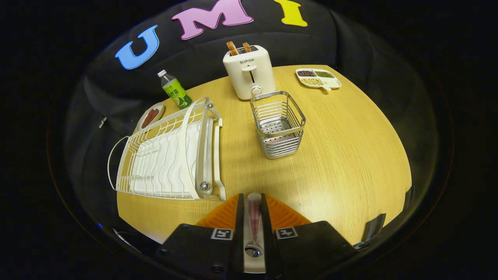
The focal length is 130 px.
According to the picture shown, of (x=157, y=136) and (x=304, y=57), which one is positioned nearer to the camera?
(x=157, y=136)

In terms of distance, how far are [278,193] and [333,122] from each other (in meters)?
0.229

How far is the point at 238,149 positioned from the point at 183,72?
2.016 ft

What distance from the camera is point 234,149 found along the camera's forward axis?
284 millimetres

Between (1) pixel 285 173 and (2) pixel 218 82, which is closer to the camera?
(1) pixel 285 173

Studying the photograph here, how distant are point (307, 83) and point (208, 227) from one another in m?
0.463

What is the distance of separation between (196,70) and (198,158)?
617mm

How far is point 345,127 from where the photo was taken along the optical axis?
247 mm

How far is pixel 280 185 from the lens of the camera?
8.62 inches

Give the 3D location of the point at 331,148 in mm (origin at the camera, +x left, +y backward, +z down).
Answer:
(-165, -231, 8)

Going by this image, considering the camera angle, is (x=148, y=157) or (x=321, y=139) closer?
(x=321, y=139)

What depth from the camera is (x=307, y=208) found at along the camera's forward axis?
18.2 centimetres

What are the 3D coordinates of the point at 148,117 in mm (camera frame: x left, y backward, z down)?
(539, -481, -162)

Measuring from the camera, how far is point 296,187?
0.209 meters

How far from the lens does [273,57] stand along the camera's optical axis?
526 millimetres

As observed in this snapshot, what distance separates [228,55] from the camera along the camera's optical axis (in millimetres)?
291

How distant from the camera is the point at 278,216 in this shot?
9.0 cm
